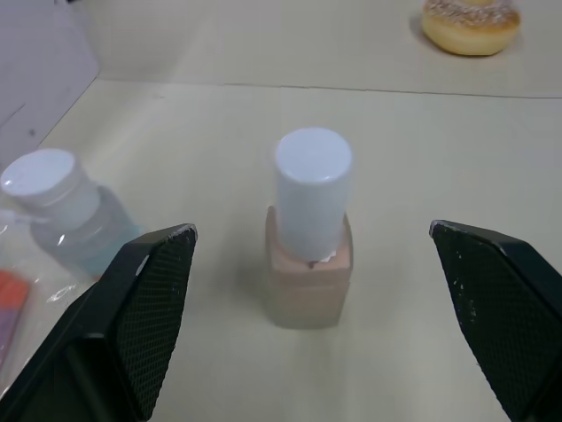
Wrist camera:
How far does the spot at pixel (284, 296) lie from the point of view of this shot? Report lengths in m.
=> 0.148 m
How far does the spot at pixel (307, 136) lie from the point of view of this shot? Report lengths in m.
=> 0.114 m
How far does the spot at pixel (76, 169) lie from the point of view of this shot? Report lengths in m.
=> 0.116 m
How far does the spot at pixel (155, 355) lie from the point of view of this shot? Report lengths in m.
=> 0.071 m
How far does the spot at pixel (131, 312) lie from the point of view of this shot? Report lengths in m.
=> 0.062 m
